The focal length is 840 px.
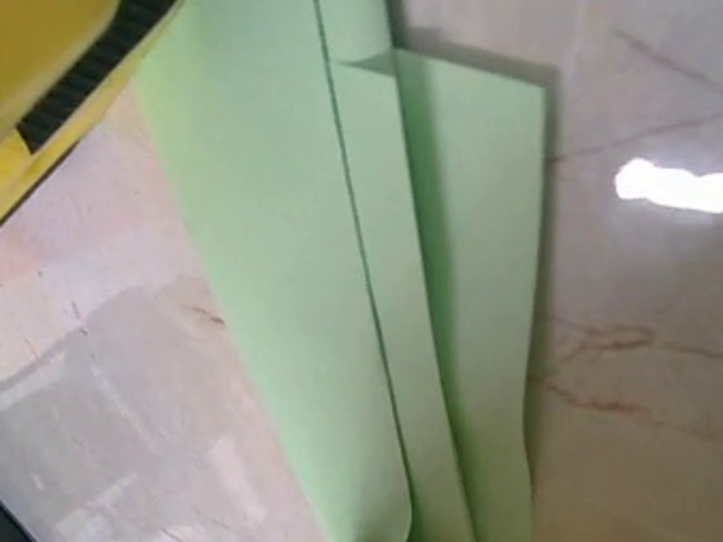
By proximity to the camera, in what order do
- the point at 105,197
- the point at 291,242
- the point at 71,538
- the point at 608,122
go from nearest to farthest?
the point at 608,122
the point at 291,242
the point at 105,197
the point at 71,538

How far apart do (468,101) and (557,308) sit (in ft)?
0.050

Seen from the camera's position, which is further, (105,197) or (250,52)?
(105,197)

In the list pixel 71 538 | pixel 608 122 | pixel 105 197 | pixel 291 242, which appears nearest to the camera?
pixel 608 122

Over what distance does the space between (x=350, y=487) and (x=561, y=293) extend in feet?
0.124

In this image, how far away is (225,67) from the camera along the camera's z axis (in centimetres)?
7.0

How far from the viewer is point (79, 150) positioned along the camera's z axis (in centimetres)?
10.6

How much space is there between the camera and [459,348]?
6.5cm

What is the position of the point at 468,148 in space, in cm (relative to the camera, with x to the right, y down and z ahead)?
(0.7, -0.8, 5.5)

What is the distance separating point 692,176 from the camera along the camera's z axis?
0.045 metres

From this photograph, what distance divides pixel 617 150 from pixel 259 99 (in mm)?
31

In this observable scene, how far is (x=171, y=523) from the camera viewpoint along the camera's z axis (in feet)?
0.510

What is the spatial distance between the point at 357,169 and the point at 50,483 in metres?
0.199

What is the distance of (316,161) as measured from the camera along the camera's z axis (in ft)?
0.217

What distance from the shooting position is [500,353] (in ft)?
0.203

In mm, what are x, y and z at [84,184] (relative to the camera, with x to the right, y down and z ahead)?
(-36, -11, 111)

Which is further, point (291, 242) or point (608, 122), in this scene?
point (291, 242)

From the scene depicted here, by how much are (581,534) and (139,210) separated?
6.3 cm

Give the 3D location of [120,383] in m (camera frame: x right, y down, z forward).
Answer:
(-0.040, 0.019, 0.139)

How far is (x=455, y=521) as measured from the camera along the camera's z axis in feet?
0.244

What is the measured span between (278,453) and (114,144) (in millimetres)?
42

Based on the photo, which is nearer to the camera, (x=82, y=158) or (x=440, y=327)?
(x=440, y=327)

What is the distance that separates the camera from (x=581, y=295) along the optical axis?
5.5 cm
